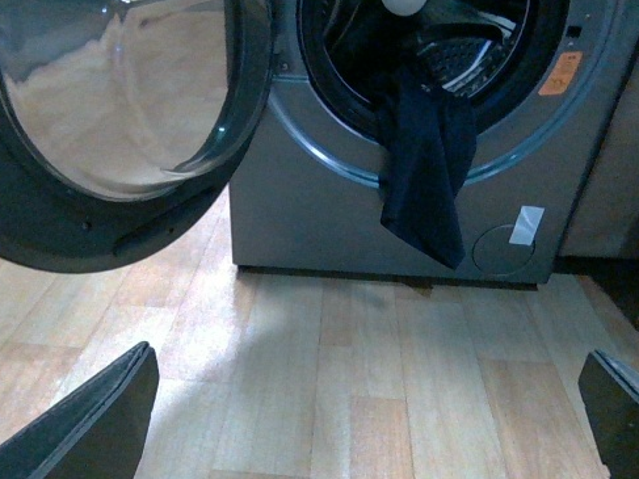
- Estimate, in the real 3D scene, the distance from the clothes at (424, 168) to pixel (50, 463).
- 83.8 cm.
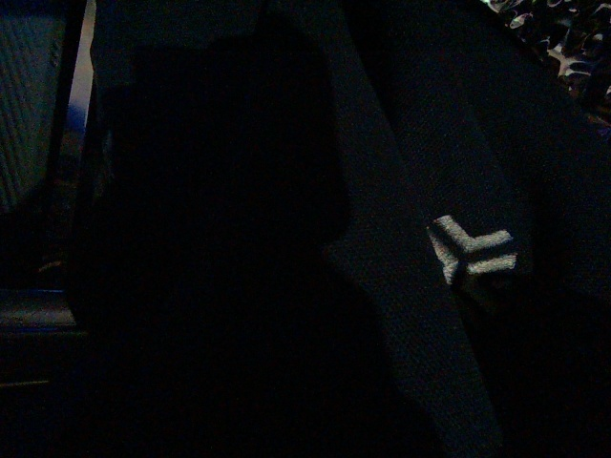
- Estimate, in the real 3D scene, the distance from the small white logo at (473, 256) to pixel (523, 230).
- 1.4 cm.
